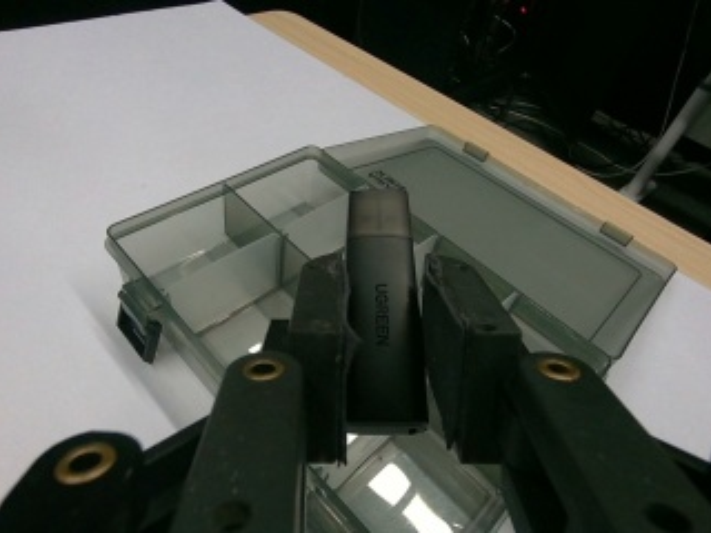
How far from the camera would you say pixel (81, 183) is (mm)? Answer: ~295 millimetres
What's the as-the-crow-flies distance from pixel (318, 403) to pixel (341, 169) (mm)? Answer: ~217 millimetres
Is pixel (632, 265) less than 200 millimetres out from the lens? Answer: no
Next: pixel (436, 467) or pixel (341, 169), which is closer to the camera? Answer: pixel (436, 467)
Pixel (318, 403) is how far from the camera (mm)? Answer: ~74 millimetres
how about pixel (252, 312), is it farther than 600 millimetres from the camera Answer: no
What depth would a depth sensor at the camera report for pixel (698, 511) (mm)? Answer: ~47 millimetres
